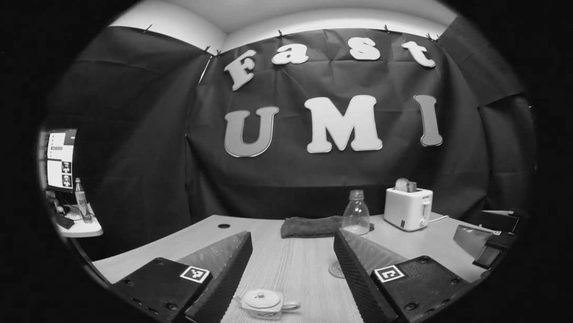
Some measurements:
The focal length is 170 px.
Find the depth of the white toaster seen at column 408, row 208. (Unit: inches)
about 17.2 inches
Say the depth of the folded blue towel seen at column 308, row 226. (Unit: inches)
about 22.2 inches
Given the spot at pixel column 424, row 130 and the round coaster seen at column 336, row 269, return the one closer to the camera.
the round coaster seen at column 336, row 269
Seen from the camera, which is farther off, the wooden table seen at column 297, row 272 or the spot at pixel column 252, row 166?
the spot at pixel column 252, row 166
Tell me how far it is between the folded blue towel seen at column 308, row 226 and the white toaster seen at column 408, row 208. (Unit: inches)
about 14.5 inches
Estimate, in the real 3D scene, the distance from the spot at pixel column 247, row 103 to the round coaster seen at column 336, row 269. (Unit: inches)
about 38.3 inches
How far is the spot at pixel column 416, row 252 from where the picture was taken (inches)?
about 11.0 inches
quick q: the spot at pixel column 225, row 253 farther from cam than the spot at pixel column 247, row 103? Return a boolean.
false
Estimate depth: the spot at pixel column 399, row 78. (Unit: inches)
about 25.4 inches
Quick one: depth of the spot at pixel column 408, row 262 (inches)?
about 2.4 inches
